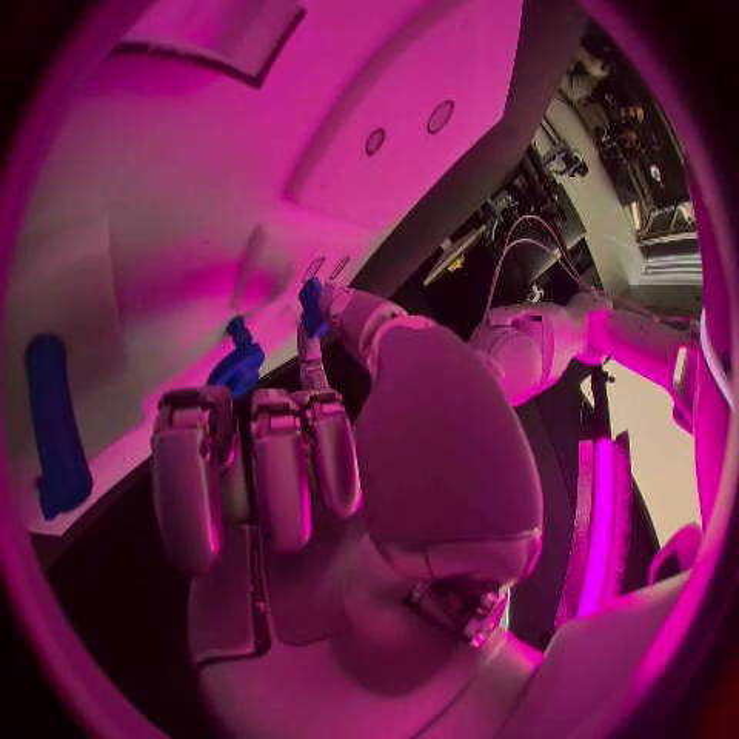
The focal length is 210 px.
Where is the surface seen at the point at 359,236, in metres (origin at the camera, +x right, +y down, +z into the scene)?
(-0.004, -0.092, 0.165)

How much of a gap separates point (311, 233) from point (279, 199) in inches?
1.44

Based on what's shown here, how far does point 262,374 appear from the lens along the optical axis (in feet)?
0.939

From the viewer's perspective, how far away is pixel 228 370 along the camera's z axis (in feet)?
0.513

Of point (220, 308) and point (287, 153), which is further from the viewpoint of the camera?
point (220, 308)

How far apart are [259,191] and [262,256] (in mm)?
34

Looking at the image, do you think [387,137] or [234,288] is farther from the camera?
[234,288]

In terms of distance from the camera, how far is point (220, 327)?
12.1cm

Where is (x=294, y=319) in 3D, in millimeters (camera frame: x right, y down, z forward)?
(-77, -45, 220)

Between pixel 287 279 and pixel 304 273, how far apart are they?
0.016 metres

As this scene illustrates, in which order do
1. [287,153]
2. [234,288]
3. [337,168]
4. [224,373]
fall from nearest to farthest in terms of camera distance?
[287,153] → [337,168] → [234,288] → [224,373]

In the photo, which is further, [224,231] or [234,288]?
[234,288]

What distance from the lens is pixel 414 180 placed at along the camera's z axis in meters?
0.143

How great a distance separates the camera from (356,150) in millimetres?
80

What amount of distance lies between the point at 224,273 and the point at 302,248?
0.169 ft

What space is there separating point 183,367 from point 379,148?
0.168 m

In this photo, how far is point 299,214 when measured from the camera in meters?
0.097

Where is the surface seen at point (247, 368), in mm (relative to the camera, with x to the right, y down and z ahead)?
(-111, -1, 179)

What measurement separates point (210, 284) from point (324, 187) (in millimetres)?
71

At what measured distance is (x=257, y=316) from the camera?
15.2cm

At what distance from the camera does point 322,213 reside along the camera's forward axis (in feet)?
0.351

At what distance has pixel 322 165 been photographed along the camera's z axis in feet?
0.249

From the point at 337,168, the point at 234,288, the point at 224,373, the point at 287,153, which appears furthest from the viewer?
the point at 224,373
